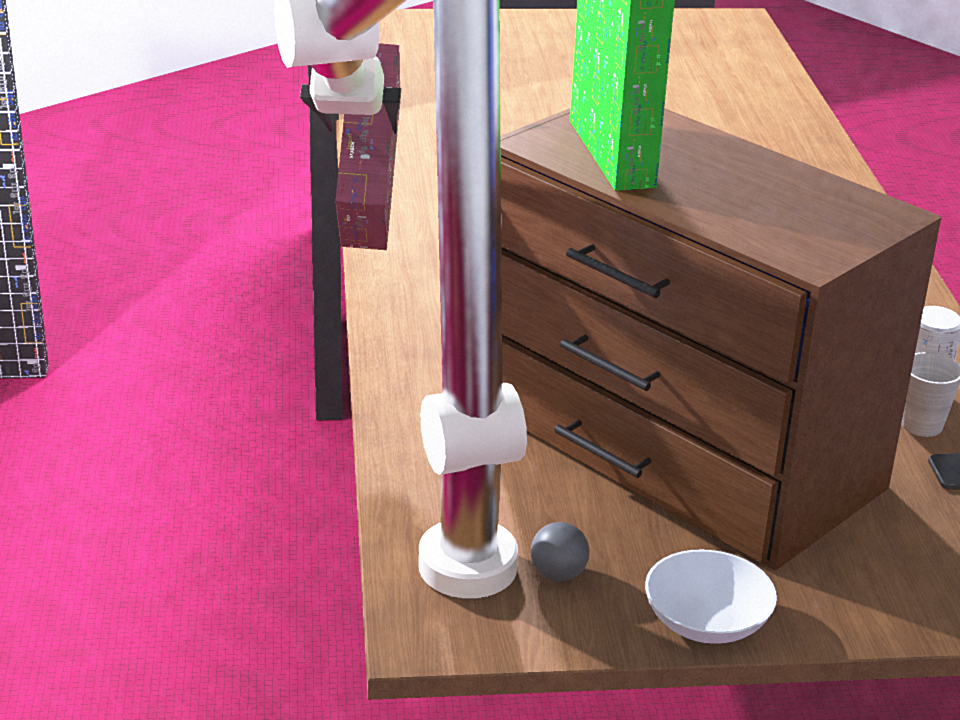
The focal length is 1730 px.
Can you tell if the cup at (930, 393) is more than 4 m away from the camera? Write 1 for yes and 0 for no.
0
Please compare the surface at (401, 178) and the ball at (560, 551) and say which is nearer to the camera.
ball at (560, 551)
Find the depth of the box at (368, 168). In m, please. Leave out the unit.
2.08
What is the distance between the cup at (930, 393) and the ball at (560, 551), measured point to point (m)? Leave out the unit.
0.58
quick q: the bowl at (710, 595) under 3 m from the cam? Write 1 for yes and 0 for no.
1
